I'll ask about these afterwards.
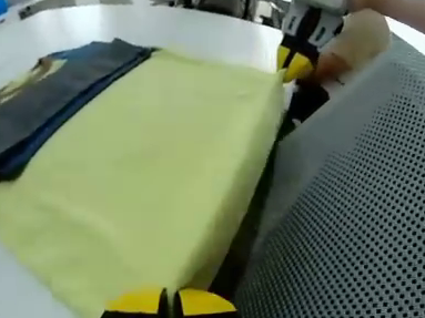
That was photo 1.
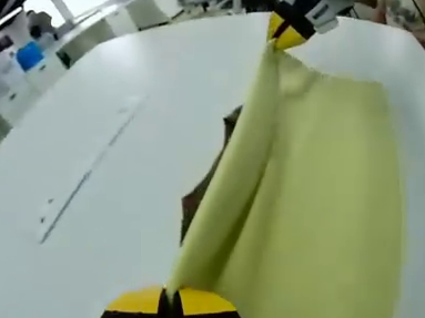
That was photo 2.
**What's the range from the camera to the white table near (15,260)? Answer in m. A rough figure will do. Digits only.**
0.23

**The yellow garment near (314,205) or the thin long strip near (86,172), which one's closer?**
yellow garment

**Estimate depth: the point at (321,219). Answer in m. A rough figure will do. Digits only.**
0.17

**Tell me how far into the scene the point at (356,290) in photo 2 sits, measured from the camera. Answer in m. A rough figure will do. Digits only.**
0.13

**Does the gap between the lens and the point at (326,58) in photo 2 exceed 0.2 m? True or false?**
true

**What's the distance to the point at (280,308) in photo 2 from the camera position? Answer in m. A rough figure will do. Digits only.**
0.14

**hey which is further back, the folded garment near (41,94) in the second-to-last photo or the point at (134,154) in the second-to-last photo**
folded garment near (41,94) in the second-to-last photo

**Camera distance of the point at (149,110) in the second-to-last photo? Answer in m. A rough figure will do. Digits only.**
0.25

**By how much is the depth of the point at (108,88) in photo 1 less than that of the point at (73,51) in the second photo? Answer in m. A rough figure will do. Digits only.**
2.42

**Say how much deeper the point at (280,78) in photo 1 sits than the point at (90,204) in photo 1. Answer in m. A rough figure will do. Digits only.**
0.13

